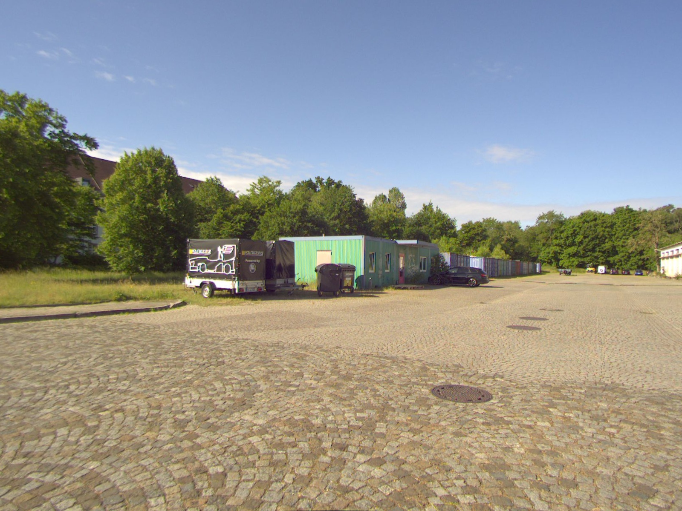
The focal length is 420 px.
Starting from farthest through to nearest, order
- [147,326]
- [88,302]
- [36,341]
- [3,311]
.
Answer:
[88,302] > [3,311] > [147,326] > [36,341]

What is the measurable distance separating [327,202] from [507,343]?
56385 mm

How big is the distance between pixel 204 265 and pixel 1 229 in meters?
15.1

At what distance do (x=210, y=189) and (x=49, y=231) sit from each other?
40.6m

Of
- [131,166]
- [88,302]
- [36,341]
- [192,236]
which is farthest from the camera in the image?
[192,236]

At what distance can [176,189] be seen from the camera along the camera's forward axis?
1634 inches

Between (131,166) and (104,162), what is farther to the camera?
(104,162)

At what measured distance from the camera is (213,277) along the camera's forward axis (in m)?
17.0

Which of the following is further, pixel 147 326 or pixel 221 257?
pixel 221 257

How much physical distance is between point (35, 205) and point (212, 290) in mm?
14848

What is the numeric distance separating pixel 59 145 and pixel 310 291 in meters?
24.3

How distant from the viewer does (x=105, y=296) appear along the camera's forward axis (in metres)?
14.2

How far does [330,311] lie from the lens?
1282 centimetres

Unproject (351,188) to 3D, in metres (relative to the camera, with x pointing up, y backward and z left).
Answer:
(9.85, -64.47, -1.50)

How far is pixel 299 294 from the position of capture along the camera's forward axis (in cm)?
1785

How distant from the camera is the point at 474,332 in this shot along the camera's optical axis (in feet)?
30.9

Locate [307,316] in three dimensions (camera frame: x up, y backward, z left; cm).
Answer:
(-160, -1146, 91)

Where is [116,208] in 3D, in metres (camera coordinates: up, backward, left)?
(4.17, -38.29, 20.64)

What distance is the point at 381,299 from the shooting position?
16549 millimetres

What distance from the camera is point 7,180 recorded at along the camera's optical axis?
2406 cm

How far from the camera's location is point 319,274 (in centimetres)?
1867

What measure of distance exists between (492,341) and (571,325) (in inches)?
142
